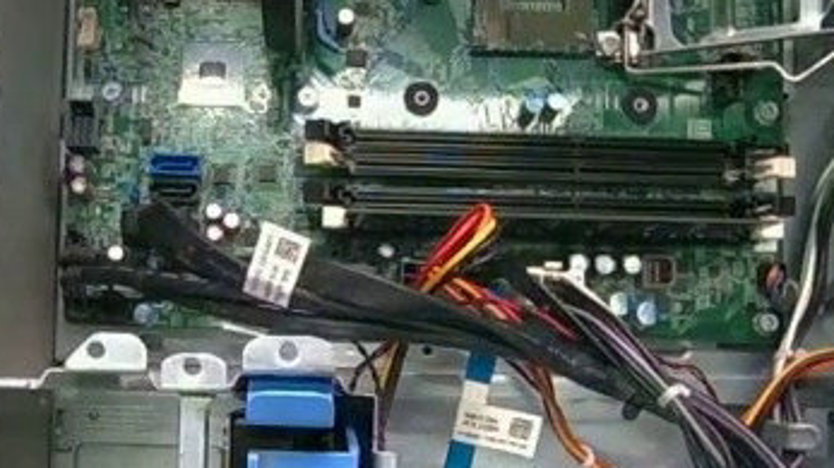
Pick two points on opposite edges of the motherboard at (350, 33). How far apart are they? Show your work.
Physical size ≈ 23.4 cm
Endpoints: (75, 20), (769, 55)
Apparent size = √((769 − 75)² + (55 − 20)²) = 695 px
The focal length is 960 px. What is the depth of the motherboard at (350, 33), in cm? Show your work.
Distance from the camera = focal length × physical size / apparent size = 960 × 23.4 / 695 = 32.3 cm
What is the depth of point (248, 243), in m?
0.319
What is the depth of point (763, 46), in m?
0.317
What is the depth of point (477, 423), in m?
0.278
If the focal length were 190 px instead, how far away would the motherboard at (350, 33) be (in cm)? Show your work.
Distance from the camera = focal length × physical size / apparent size = 190 × 23.4 / 695 = 6.4 cm
